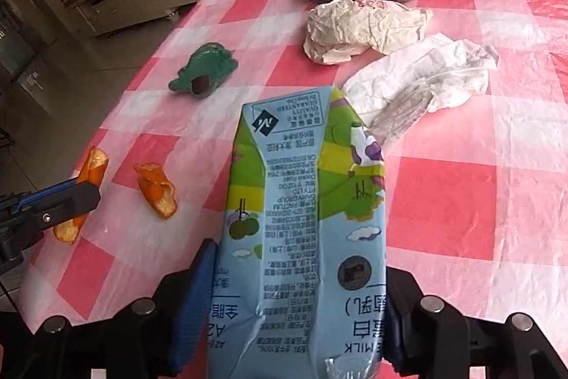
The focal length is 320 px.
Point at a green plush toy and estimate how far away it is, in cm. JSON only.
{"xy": [202, 72], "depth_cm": 25.0}
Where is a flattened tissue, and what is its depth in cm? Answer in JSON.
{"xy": [420, 79], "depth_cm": 18.7}
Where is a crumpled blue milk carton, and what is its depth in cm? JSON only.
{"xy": [302, 233], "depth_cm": 10.2}
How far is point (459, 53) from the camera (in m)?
0.190
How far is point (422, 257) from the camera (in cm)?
13.4
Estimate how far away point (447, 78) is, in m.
0.170
